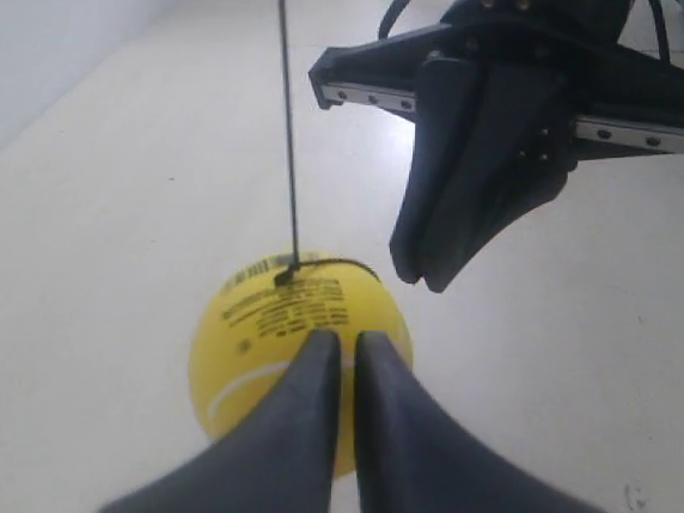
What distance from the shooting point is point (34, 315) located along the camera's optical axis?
0.381 meters

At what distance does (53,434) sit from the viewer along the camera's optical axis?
1.022ft

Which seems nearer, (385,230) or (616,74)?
(616,74)

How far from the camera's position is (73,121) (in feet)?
1.930

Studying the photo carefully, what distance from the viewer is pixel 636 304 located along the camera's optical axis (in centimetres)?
34.7

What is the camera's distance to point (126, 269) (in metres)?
0.407

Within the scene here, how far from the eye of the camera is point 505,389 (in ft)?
1.013

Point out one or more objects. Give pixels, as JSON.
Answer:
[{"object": "ball", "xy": [256, 336]}]

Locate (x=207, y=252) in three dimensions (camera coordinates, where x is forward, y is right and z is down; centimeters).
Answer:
(41.3, -9.4, -0.3)

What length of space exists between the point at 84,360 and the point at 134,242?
0.353ft

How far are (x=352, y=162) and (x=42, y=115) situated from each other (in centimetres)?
33.2

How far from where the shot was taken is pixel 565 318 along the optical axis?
0.342 meters

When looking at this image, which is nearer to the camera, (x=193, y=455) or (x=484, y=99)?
(x=484, y=99)

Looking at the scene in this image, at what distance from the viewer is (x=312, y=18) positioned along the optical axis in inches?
30.17

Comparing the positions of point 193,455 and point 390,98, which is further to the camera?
point 193,455

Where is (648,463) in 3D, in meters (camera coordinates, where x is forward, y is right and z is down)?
(0.274, 0.141, 0.095)

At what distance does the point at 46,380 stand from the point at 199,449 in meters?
0.107

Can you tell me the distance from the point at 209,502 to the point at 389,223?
37.0 centimetres
